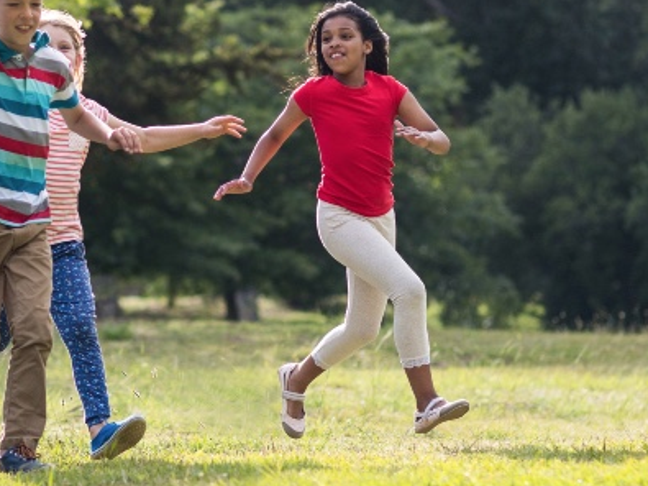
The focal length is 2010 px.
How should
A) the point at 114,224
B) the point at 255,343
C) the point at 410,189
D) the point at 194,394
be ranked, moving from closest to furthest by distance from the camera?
1. the point at 194,394
2. the point at 255,343
3. the point at 114,224
4. the point at 410,189

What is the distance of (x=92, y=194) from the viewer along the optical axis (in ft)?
108

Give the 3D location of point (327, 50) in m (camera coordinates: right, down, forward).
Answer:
(0.02, -0.95, 9.90)

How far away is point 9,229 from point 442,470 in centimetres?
212

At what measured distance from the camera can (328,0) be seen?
45.0 metres

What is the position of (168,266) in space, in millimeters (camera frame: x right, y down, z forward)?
(-2697, 413, 34808)

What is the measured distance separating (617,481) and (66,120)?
3030 millimetres

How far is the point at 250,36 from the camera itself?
3791cm

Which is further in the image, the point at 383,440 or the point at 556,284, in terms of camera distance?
the point at 556,284

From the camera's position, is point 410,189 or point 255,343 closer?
point 255,343

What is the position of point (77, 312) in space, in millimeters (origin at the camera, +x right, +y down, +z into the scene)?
(-1132, 322, 9239)

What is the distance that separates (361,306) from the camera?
10.0 m

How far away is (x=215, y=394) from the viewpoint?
14.1 m

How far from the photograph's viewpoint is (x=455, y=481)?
26.0 feet

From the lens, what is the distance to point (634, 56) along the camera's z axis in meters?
47.6

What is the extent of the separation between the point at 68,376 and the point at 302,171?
2393 centimetres

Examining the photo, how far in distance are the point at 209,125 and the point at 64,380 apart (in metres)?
5.66

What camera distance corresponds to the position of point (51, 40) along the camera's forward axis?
9.46 metres

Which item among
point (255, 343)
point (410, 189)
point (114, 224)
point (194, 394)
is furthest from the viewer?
point (410, 189)

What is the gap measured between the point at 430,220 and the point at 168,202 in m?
8.40

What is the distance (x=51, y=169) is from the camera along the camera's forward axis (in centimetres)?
989

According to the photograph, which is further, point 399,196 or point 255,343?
point 399,196

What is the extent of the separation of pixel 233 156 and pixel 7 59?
28309 millimetres
